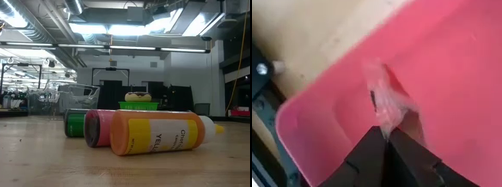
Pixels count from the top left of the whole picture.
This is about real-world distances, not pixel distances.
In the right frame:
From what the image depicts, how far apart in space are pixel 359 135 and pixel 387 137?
0.463 ft

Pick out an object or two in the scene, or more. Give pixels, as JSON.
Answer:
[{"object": "small clear food packet", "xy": [385, 101]}]

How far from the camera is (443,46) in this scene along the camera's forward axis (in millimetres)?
209

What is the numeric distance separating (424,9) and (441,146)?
10.5cm

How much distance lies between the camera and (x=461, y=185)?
0.06 m

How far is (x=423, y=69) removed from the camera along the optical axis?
21.5 cm

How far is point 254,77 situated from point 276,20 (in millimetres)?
58

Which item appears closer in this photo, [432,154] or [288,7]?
[432,154]

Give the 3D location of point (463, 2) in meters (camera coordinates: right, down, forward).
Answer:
(0.061, -0.065, 0.201)

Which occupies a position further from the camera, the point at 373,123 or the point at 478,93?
the point at 373,123

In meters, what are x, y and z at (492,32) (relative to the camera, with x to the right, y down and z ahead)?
(0.081, -0.043, 0.200)

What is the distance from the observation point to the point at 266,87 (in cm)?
24.6

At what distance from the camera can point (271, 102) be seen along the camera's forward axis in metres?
0.25

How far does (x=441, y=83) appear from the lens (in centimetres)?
21.3

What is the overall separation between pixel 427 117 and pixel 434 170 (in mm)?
151

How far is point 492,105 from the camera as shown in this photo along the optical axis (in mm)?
206

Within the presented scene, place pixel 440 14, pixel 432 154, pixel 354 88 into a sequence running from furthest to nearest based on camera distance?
pixel 354 88, pixel 440 14, pixel 432 154

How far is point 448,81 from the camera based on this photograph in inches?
8.34
